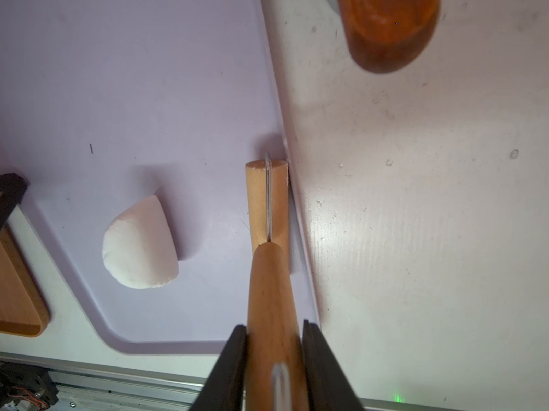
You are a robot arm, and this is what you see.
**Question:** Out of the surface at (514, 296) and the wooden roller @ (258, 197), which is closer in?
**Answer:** wooden roller @ (258, 197)

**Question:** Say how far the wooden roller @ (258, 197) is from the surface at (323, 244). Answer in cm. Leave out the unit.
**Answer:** 8

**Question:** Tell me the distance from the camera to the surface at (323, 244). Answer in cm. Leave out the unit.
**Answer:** 20

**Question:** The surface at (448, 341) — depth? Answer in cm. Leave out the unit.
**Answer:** 21

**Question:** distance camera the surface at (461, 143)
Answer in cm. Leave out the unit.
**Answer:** 16

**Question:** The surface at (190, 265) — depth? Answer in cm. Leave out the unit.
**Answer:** 23

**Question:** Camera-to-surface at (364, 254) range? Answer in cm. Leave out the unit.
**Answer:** 20

